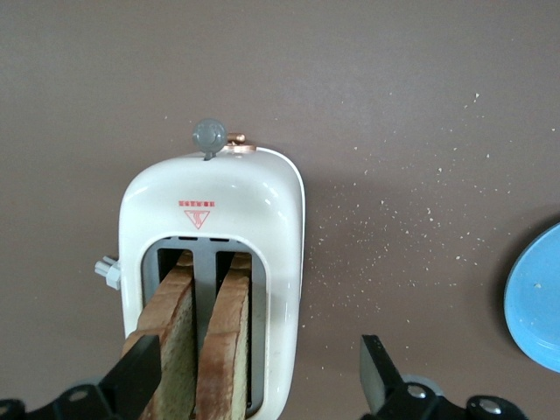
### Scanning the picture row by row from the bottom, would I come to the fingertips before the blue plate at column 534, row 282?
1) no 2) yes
2)

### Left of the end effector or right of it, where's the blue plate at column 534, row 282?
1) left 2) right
2)

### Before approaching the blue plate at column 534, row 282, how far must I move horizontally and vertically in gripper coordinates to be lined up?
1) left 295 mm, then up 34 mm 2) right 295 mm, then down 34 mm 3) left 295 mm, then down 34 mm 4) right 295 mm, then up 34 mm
2)

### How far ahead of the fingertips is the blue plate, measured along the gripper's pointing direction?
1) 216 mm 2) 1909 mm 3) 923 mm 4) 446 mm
1)

